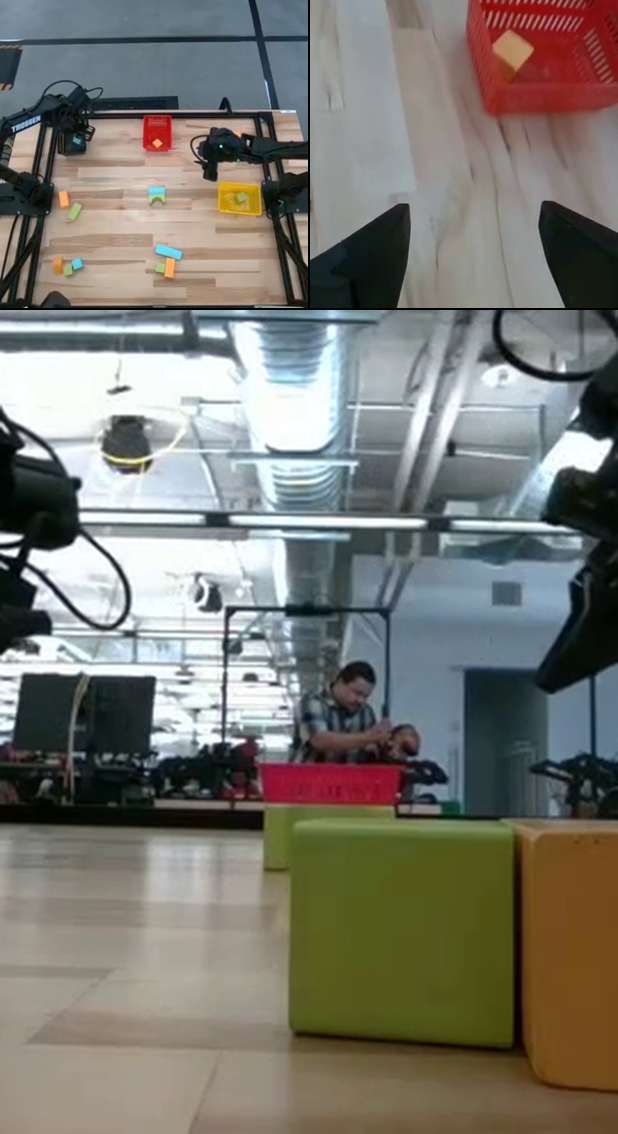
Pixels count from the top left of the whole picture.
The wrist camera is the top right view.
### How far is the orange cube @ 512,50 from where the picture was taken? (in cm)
25.1 cm.

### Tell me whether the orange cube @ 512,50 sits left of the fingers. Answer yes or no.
No.

